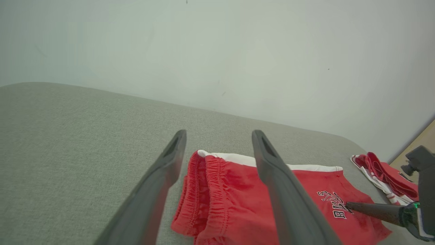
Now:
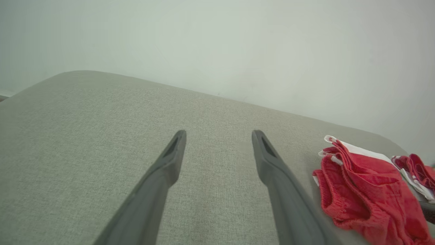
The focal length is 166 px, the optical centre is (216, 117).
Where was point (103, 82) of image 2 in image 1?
[54, 94]
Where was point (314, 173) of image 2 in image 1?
hidden
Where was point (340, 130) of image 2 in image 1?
[307, 134]
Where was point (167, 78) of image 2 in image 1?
[133, 89]
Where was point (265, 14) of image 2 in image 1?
[230, 25]
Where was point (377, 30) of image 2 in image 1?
[331, 41]
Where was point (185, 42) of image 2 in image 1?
[151, 52]
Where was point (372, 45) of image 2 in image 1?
[328, 54]
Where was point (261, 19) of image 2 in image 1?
[226, 30]
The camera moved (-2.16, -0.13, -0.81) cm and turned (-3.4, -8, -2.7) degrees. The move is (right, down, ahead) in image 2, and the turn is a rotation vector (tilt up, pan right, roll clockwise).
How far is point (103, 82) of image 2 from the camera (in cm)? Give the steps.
In image 1: (54, 94)
Lens distortion: too large to triangulate
Estimated depth ≈ 37.1 cm
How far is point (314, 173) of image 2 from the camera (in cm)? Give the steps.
In image 1: hidden, so can't triangulate
Estimated depth ≈ 26.1 cm
